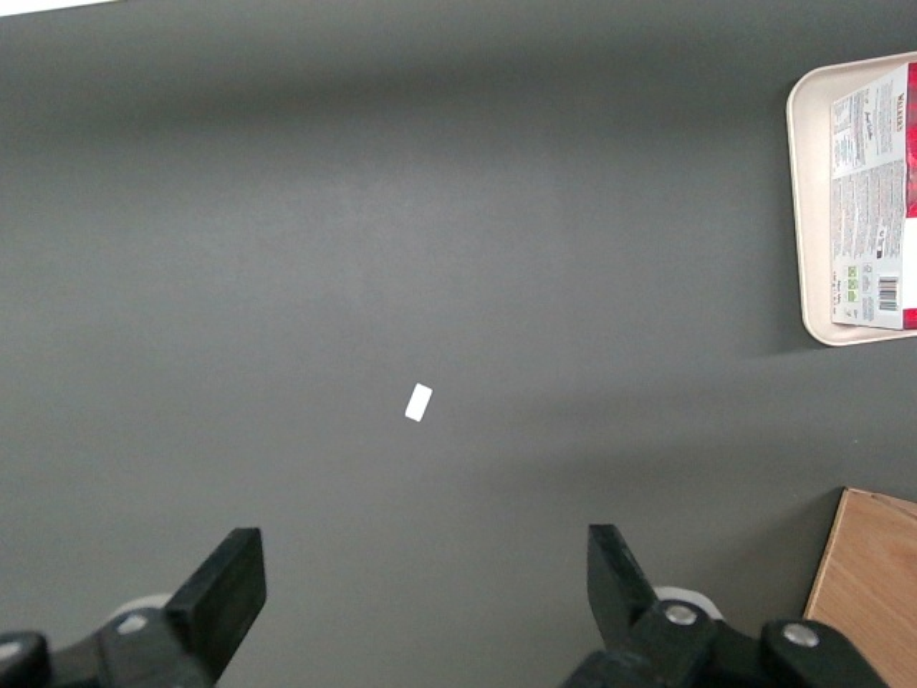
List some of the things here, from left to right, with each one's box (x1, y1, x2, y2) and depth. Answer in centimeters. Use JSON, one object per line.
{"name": "small white rectangle", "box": [405, 383, 433, 421], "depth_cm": 57.7}
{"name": "beige plastic tray", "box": [787, 52, 917, 345], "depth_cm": 52.2}
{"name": "brown wooden block", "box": [805, 489, 917, 688], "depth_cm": 51.6}
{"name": "white and red box", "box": [830, 63, 917, 330], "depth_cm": 47.0}

